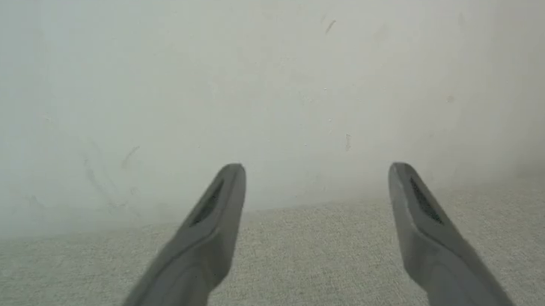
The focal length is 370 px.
lens-to-spot at pixel (512, 238) distance:
9 in
the spot at pixel (433, 24) range from camera:
14 in
depth at the spot at pixel (522, 198):
11 in
the spot at pixel (240, 34) camera depth:
14 in
the spot at pixel (522, 198) to the spot at pixel (360, 290) dist:
7 in
the spot at pixel (240, 34) to the spot at pixel (433, 24) dist:
8 in
